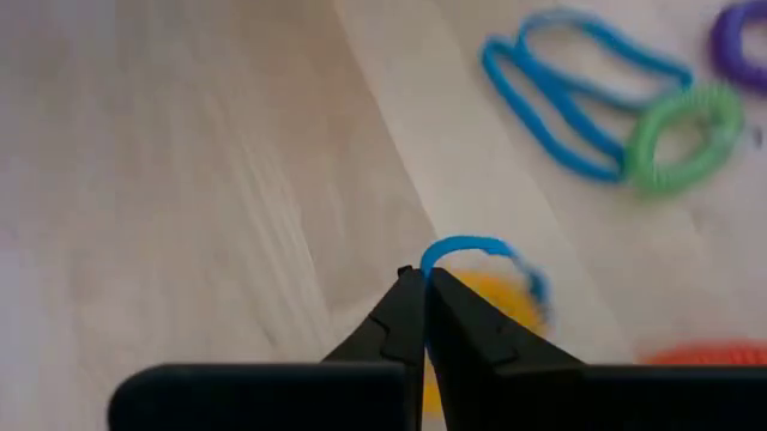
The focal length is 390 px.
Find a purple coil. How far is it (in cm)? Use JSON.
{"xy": [747, 73], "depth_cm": 16.0}
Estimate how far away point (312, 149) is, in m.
0.166
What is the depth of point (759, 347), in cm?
12.9
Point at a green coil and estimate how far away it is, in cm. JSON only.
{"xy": [710, 101], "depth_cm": 15.2}
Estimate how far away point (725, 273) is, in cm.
13.9
